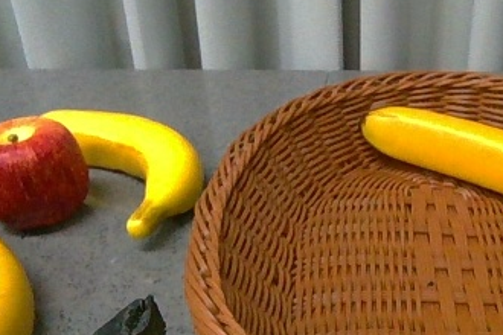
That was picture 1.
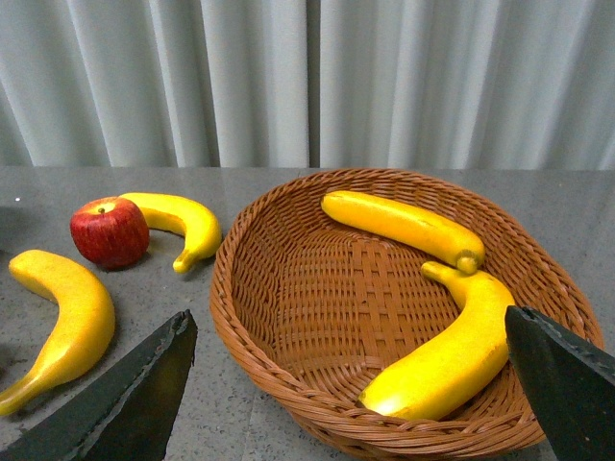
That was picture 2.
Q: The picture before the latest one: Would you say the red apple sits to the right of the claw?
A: nope
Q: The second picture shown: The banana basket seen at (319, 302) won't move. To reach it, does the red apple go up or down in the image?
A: down
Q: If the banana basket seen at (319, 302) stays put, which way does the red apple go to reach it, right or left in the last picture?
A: right
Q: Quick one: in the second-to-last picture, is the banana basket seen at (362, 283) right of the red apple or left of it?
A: right
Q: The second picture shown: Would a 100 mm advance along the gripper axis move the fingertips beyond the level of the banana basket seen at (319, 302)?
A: nope
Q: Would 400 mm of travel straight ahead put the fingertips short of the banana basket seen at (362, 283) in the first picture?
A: nope
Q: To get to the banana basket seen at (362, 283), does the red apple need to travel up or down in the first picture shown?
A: down
